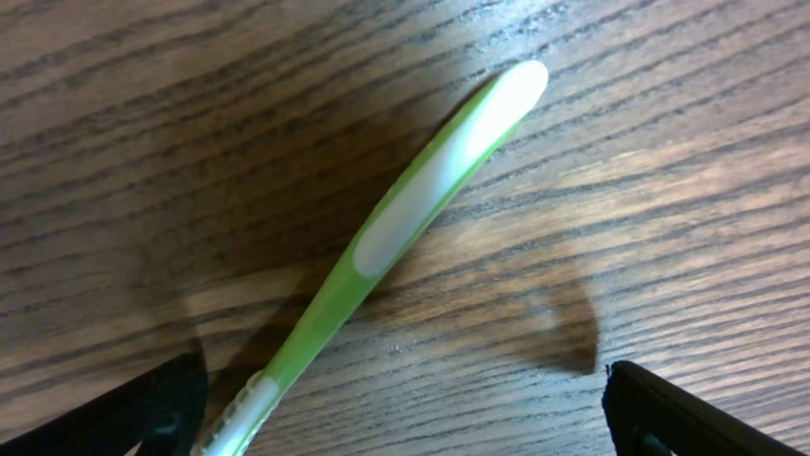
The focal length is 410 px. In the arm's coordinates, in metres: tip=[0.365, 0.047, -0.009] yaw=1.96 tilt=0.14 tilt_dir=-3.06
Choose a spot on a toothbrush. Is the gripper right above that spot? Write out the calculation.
Toothbrush: pixel (482, 124)
Where the gripper would land: (402, 361)
Gap right in the image: about 0.015 m
Gap up in the image: about 0.057 m
Image right, in the arm's axes = (cos(yaw), sin(yaw)) = (cos(1.96), sin(1.96)) = (-0.379, 0.925)
Image up, in the arm's axes = (-sin(yaw), cos(yaw)) = (-0.925, -0.379)
Move = gap right * image right + gap up * image up = 0.015 * (-0.379, 0.925) + 0.057 * (-0.925, -0.379) = (-0.058, -0.008) m
New position = tip + move = (0.365, 0.047) + (-0.058, -0.008) = (0.307, 0.039) m
Length of the move = sqrt((-0.058)^2 + (-0.008)^2) = 0.059 m
Lined up (within 0.02 m)? 0.059 >= 0.02, so no
